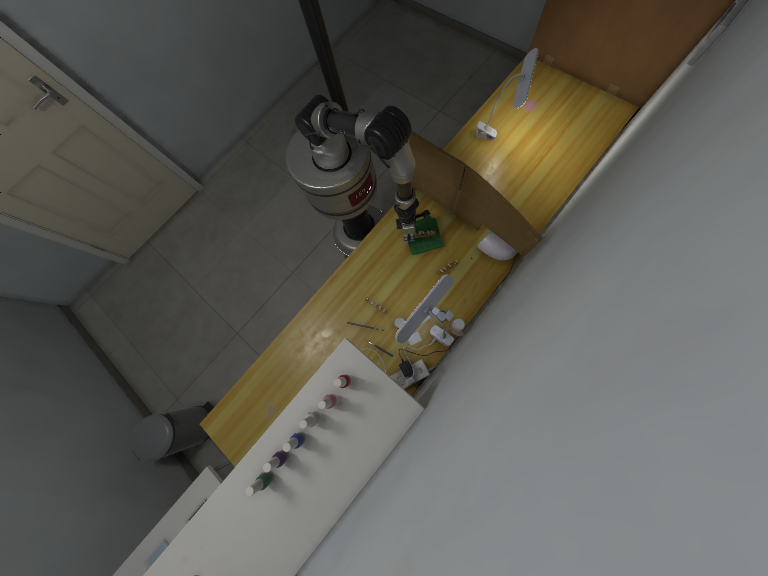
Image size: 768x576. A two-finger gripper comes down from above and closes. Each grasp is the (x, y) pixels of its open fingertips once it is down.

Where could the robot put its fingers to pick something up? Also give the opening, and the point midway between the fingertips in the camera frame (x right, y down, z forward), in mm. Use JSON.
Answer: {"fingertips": [[305, 408], [316, 432]], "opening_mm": 53, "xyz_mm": [-154, 276, 604]}

